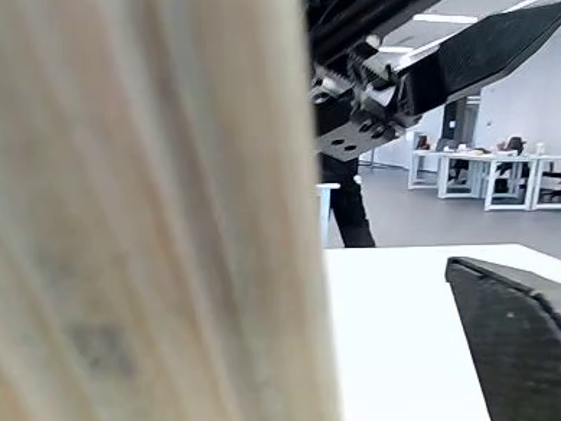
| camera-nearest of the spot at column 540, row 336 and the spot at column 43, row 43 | The spot at column 43, row 43. |
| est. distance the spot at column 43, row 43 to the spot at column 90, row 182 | 13 mm. |
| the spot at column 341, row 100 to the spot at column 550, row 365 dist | 149 mm. |
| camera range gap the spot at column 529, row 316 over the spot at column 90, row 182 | 23 mm. |
